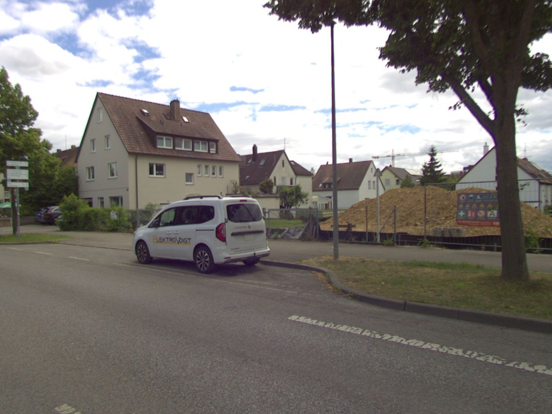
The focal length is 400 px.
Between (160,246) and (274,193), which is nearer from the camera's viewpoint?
(160,246)

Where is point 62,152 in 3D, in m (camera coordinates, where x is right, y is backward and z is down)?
(-38.64, -69.91, -9.58)

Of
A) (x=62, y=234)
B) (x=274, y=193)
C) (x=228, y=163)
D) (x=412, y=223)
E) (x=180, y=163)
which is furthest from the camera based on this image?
(x=274, y=193)

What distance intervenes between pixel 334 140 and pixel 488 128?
3.86 m

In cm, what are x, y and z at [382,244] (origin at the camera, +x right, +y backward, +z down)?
(354, -1398, 123)

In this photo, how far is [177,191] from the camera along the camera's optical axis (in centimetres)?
3936

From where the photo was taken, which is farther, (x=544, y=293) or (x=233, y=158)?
(x=233, y=158)

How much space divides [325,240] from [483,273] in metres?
7.73

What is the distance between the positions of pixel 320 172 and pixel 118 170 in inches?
1800

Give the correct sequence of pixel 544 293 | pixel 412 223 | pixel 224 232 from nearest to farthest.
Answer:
pixel 544 293
pixel 224 232
pixel 412 223

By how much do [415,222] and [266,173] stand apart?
31787mm

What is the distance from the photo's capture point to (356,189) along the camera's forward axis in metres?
67.4

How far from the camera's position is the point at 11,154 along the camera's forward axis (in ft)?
69.9

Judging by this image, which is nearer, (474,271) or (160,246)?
(474,271)

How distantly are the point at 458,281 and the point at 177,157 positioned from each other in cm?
3501

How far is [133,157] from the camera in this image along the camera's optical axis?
35611 mm

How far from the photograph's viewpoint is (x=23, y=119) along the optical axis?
72.5 ft

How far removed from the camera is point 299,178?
5816 cm

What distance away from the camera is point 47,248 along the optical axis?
16921mm

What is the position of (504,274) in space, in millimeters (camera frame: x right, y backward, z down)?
(3771, -7114, 1093)

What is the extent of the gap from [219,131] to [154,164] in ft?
41.3

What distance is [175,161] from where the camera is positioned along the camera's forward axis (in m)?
39.1

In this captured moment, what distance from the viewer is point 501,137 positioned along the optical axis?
22.9ft
